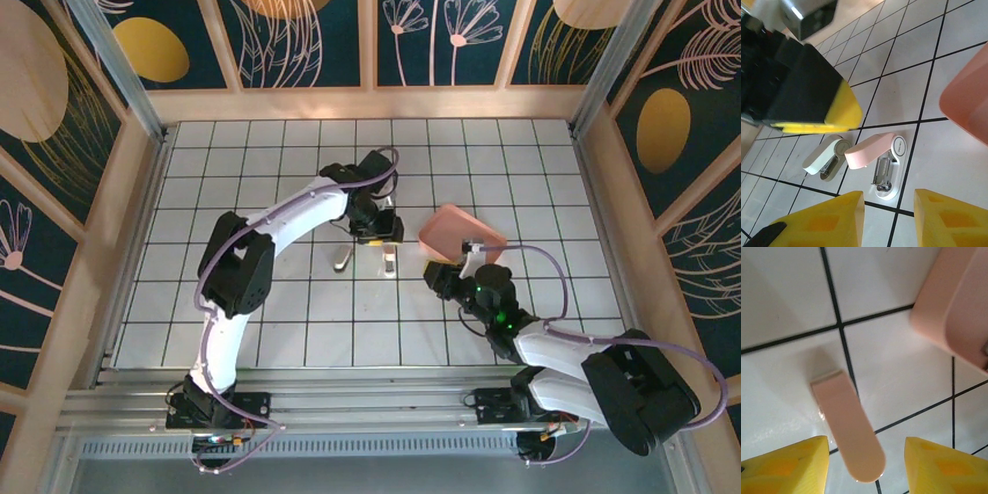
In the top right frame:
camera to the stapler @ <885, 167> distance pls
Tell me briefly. The depth is 0.210 m.
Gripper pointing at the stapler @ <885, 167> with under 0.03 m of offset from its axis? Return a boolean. false
